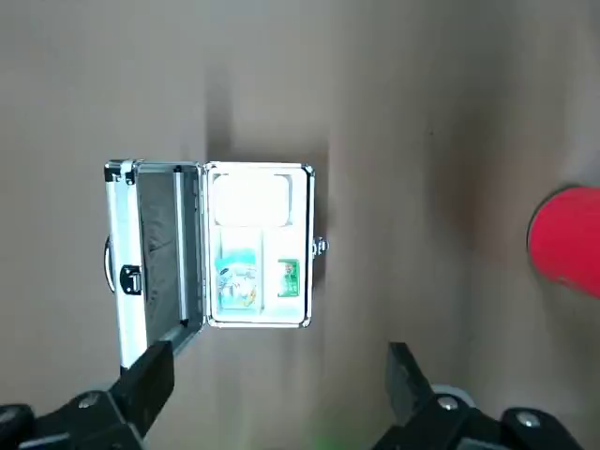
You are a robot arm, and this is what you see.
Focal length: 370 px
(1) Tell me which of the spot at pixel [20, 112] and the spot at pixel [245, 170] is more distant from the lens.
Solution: Of the spot at pixel [20, 112] and the spot at pixel [245, 170], the more distant from the viewpoint is the spot at pixel [20, 112].
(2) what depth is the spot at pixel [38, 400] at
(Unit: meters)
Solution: The camera's distance to the spot at pixel [38, 400] comes out to 0.701m.
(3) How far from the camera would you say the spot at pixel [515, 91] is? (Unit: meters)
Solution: The image puts the spot at pixel [515, 91] at a depth of 0.630m.
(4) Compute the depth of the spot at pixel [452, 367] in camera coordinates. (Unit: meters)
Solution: In camera coordinates, the spot at pixel [452, 367] has a depth of 0.713m.
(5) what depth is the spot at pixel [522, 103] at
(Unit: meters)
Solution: The spot at pixel [522, 103] lies at roughly 0.634m from the camera.
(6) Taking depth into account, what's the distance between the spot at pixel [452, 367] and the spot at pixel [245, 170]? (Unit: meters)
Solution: The spot at pixel [452, 367] and the spot at pixel [245, 170] sit about 0.553m from each other.
